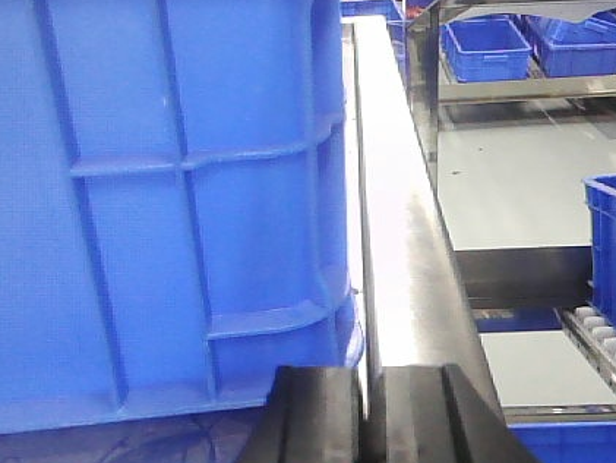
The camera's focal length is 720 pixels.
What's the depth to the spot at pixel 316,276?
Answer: About 21.6cm
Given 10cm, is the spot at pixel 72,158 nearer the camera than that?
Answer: No
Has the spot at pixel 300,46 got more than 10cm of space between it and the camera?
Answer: Yes
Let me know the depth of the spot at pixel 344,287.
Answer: About 23.1cm
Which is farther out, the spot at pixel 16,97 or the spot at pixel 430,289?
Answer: The spot at pixel 430,289
